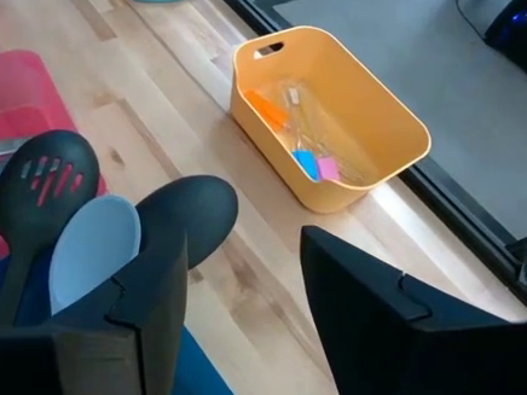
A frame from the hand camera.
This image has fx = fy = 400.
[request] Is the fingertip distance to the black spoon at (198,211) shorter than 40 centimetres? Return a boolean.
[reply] True
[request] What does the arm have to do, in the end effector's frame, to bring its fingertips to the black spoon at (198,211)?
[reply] Left by 2.4 centimetres; down by 7.3 centimetres; forward by 18.0 centimetres
